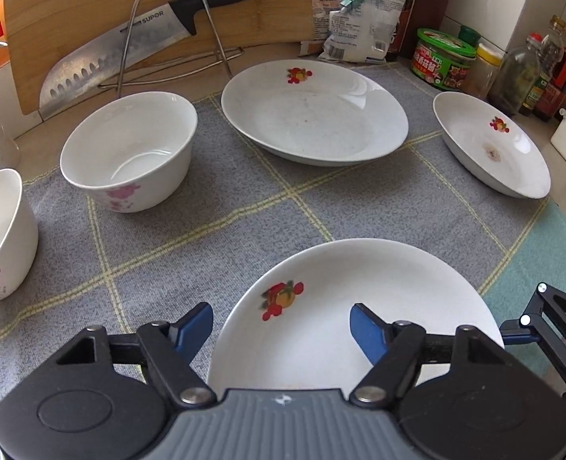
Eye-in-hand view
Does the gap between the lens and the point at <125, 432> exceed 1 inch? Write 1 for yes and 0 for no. 1
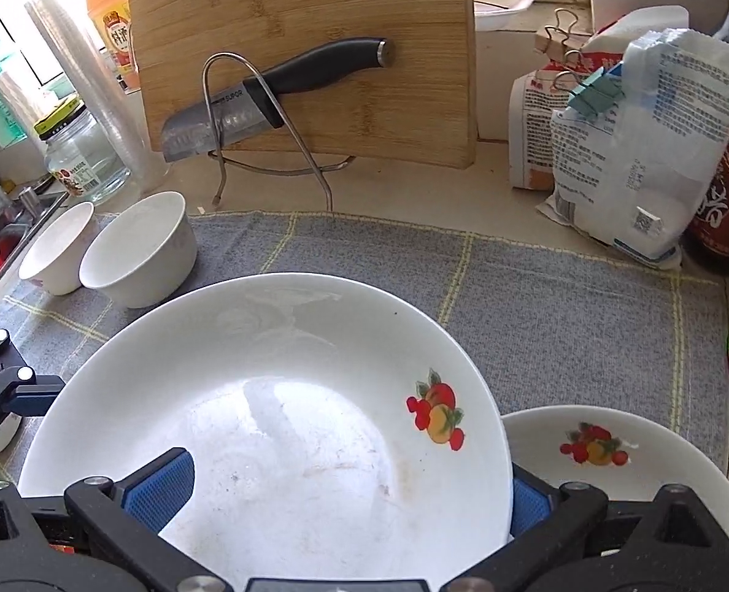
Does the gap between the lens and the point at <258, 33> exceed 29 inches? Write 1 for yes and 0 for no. 0
